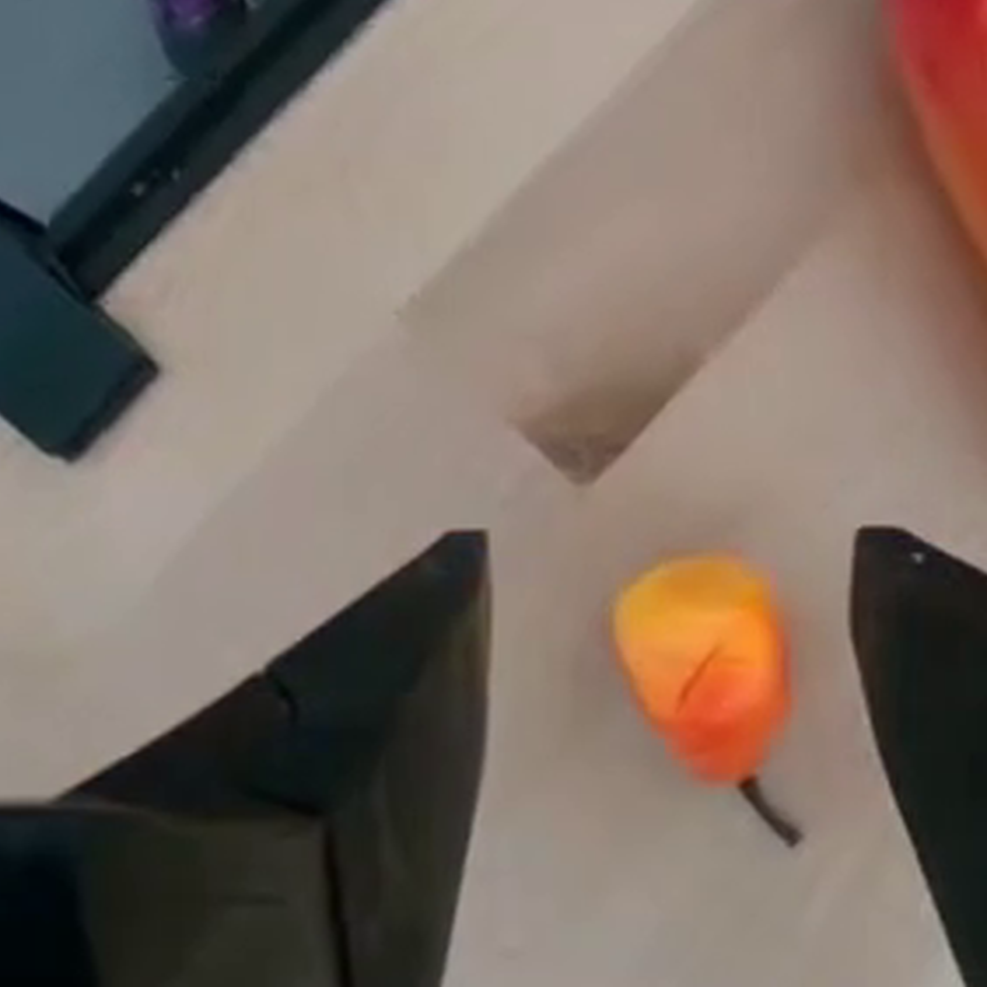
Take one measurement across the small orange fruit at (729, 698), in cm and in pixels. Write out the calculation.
Actual size ≈ 2.3 cm
Edges: (634, 702), (788, 696)
Size in the image = √((788 − 634)² + (702 − 696)²) = 154 px
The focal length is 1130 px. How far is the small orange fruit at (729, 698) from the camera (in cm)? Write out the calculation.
Depth = focal length × actual size ÷ size in the image = 1130 × 2.3 ÷ 154 = 16.9 cm
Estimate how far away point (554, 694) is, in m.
0.194
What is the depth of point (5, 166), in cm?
114.3
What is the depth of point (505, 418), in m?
0.203
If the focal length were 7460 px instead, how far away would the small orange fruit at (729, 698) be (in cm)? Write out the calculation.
Depth = focal length × actual size ÷ size in the image = 7460 × 2.3 ÷ 154 = 111.4 cm
